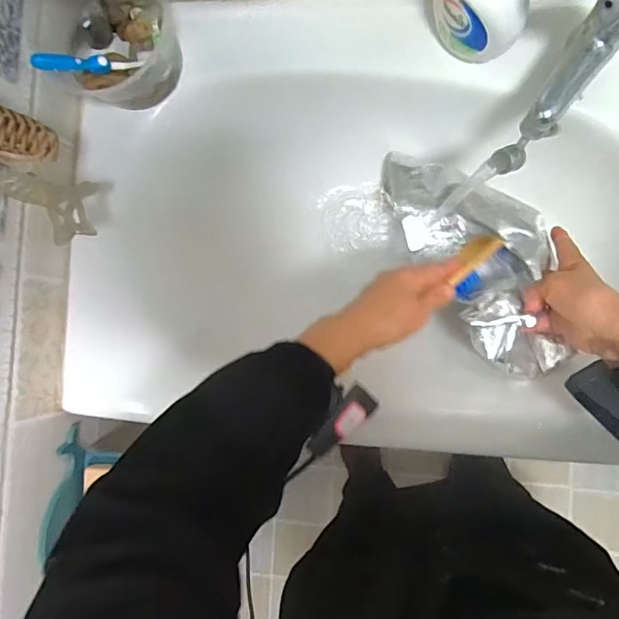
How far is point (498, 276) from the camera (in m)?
0.511
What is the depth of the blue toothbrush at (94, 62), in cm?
47.8
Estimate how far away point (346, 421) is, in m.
0.397
